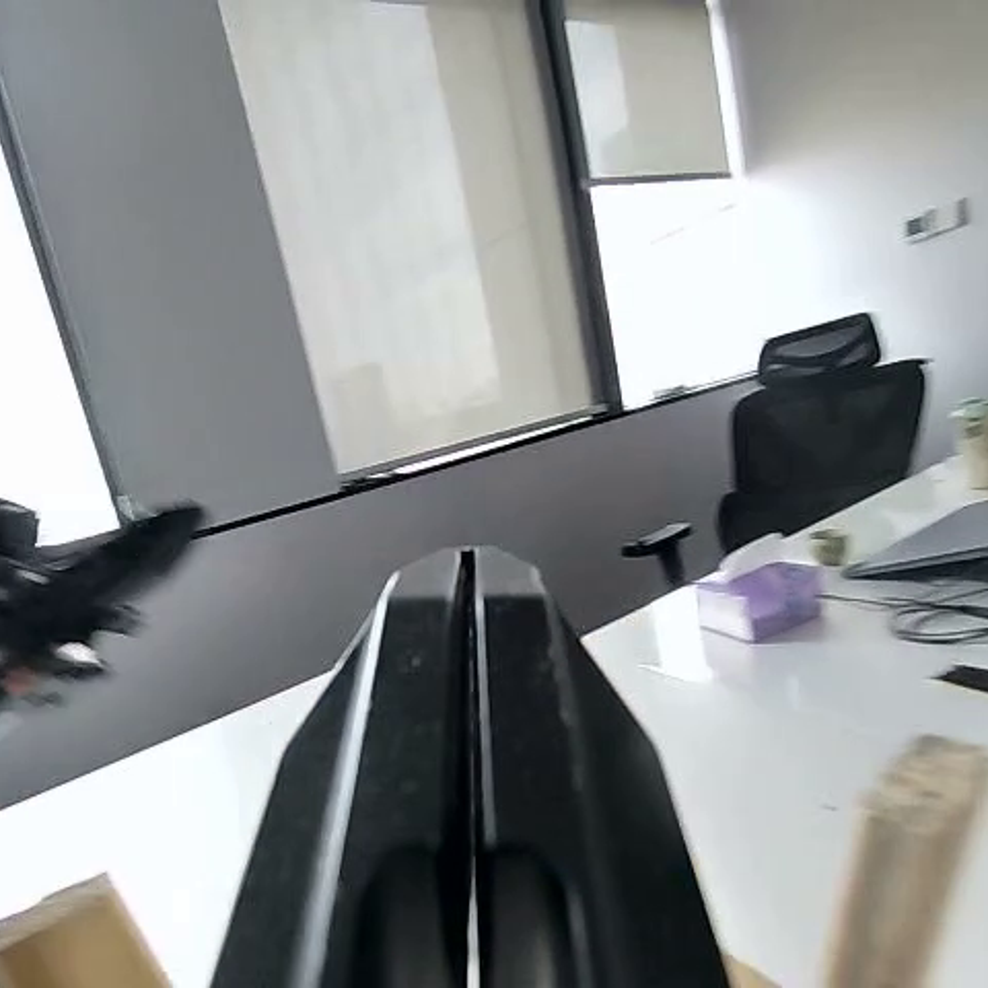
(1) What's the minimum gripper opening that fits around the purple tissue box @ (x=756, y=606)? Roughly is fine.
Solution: 3 inches
